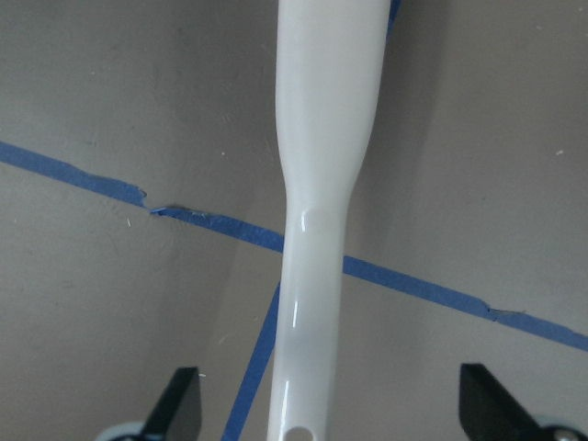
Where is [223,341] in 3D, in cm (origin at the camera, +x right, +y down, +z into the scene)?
(-4.2, 6.9, 23.5)

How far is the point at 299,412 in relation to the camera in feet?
0.50

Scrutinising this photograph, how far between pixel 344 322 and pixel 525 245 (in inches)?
4.05

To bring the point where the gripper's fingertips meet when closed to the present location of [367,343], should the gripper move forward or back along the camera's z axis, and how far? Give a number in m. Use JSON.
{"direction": "forward", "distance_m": 0.075}

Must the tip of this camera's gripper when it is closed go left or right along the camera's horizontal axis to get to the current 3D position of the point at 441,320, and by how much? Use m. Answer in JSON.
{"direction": "right", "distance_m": 0.066}

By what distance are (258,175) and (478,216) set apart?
0.372 ft

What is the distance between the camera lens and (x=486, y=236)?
0.22m

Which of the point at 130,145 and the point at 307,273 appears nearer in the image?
the point at 307,273

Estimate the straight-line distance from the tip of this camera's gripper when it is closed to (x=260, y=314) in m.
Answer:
0.08

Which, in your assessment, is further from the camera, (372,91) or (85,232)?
(85,232)

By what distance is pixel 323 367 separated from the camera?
0.15 metres

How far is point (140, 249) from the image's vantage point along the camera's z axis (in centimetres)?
22.2

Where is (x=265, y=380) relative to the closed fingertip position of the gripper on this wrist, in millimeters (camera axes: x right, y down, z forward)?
(-30, 33, 82)

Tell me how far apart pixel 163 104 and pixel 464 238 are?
16.5cm

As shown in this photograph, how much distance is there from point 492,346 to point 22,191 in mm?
263

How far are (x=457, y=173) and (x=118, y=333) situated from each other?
200 millimetres

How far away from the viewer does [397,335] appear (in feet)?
0.77

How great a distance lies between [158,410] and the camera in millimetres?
112

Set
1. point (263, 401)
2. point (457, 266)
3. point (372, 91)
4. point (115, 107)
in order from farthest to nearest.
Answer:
point (263, 401) → point (457, 266) → point (115, 107) → point (372, 91)

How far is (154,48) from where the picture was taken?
197 millimetres

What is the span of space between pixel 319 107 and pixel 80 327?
0.600ft

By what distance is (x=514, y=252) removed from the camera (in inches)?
8.72

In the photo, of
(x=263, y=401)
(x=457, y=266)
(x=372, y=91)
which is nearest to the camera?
(x=372, y=91)

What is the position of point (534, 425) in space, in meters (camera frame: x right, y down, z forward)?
(0.059, 0.052, 0.106)

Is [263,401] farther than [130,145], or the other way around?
[263,401]

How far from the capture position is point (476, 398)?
0.388 ft

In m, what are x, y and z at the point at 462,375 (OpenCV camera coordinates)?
(0.051, 0.049, 0.132)
